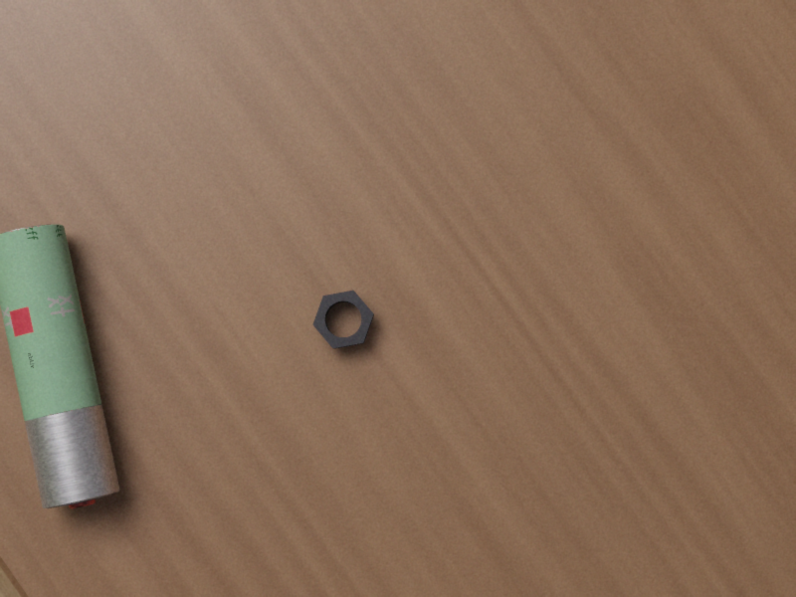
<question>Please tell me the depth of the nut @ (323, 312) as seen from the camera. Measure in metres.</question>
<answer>0.382 m.</answer>
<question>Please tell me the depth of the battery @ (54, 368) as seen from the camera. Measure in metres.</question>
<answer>0.371 m.</answer>
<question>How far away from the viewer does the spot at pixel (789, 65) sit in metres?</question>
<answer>0.391 m.</answer>
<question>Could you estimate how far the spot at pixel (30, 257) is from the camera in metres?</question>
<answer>0.372 m.</answer>
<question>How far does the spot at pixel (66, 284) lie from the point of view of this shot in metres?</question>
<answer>0.376 m.</answer>
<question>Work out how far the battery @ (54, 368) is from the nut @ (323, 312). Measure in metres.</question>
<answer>0.064 m.</answer>
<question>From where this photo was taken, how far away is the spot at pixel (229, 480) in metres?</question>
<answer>0.387 m.</answer>
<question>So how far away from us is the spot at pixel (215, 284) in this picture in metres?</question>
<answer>0.389 m.</answer>
